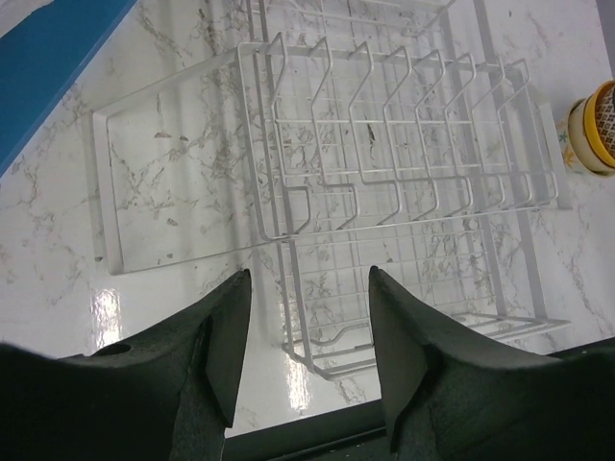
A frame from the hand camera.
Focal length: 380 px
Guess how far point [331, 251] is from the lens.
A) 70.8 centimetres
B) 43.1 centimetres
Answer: B)
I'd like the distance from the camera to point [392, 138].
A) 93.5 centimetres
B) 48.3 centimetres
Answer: B)
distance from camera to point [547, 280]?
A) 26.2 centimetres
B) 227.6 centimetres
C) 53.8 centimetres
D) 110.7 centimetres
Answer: C)
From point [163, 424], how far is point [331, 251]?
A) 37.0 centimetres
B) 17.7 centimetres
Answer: A)
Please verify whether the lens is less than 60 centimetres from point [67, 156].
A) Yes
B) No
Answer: A)
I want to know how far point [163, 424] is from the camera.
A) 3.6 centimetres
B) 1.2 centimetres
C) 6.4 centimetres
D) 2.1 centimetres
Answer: C)
